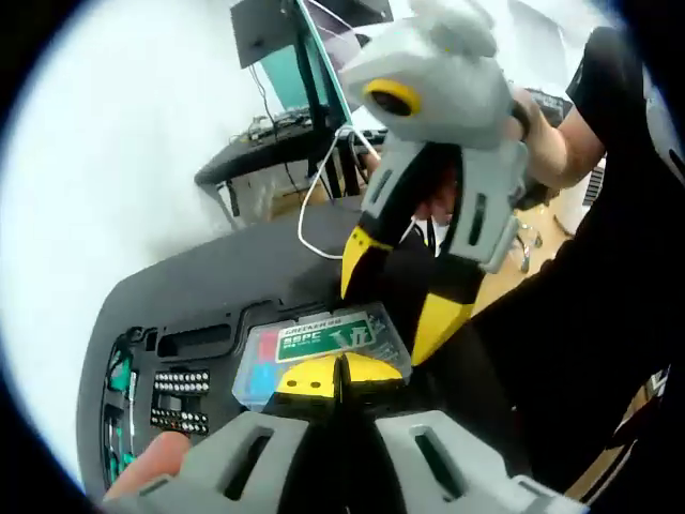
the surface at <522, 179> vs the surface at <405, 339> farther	surface at <405, 339>
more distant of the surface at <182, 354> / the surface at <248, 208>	surface at <248, 208>
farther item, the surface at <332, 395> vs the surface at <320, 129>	surface at <320, 129>
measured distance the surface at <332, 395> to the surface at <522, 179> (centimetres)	12.8
